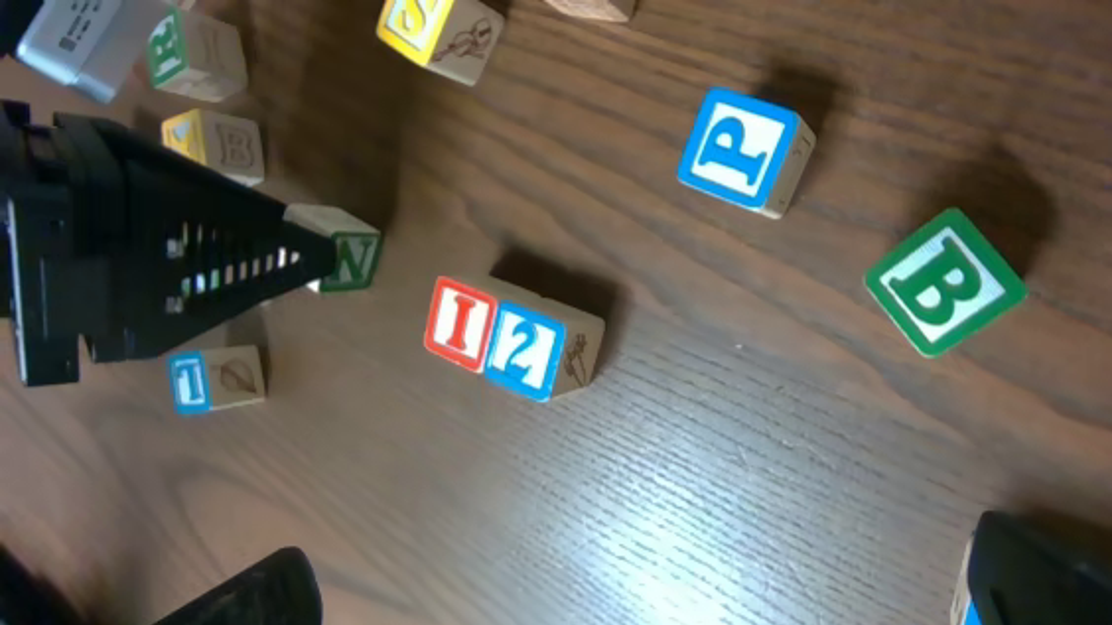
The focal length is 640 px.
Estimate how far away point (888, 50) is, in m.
0.195
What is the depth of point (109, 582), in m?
0.432
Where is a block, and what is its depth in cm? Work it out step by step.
Location: (943, 284)
Edge pixels: (907, 239), (979, 328)
Size in the image = √((979 - 907)² + (328 - 239)²) = 114 px
Physical size ≈ 3.0 cm
Distance = focal length × physical size / size in the image = 640 × 3.0 / 114 = 16.8 cm
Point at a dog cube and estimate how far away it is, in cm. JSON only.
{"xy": [194, 52], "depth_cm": 29.7}
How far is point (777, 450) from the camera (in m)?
0.223
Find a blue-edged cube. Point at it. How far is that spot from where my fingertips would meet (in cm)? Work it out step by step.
Where the fingertips would meet: at (623, 586), depth ≈ 9.5 cm
Blue-edged cube: at (752, 144), depth ≈ 18.7 cm
Forward = object depth - fingertip depth = 18.7 - 9.5 = 9.2 cm
Right of the fingertips ≈ 3.7 cm
Down from the fingertips ≈ -9.5 cm
Straight-line distance = √(forward² + right² + down²) = √(9.2² + 3.7² + (-9.5)²) = 13.7 cm
